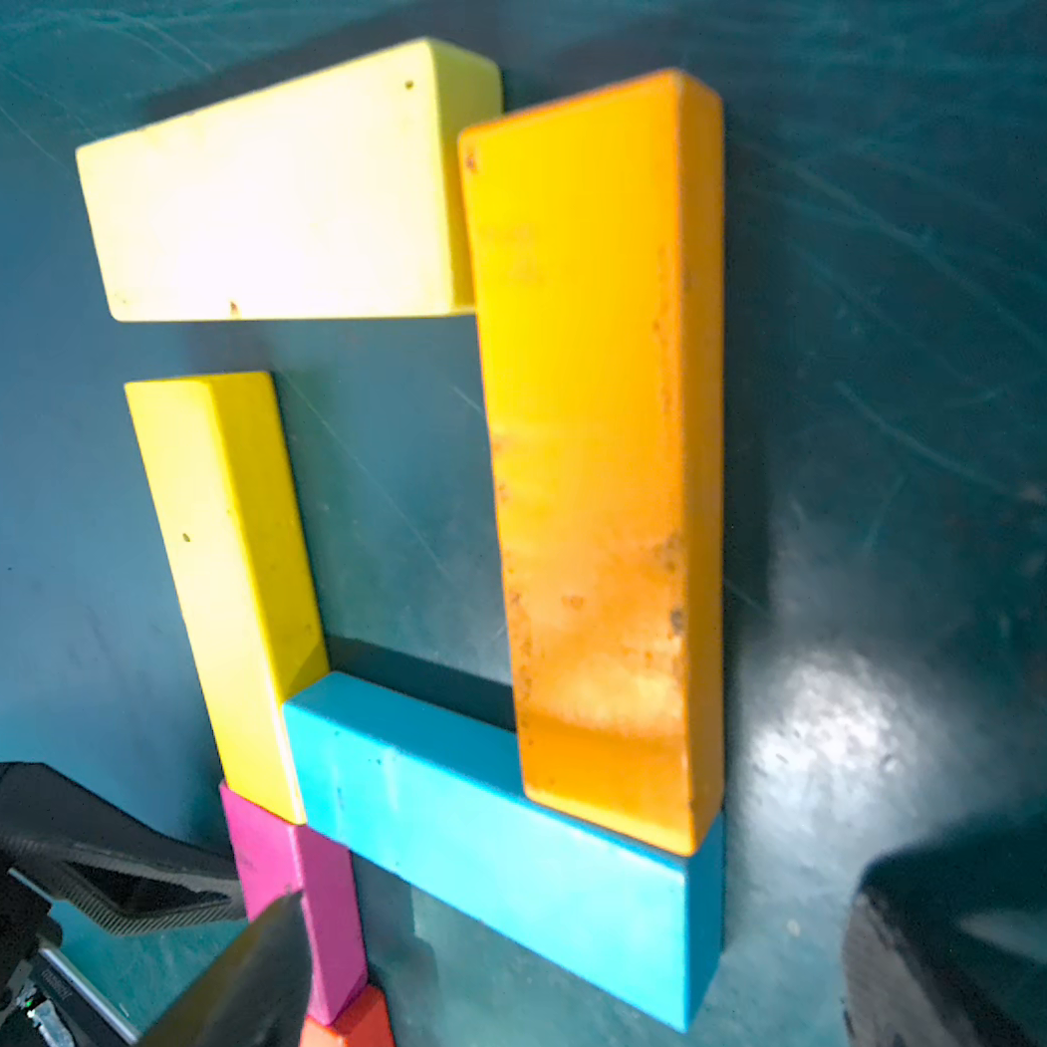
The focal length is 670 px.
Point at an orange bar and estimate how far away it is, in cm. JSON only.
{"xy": [591, 176], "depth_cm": 7.3}
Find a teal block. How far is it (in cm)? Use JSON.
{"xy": [404, 774], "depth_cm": 12.1}
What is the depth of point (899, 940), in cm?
8.2
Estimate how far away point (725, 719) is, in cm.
9.9
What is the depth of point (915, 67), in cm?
6.6
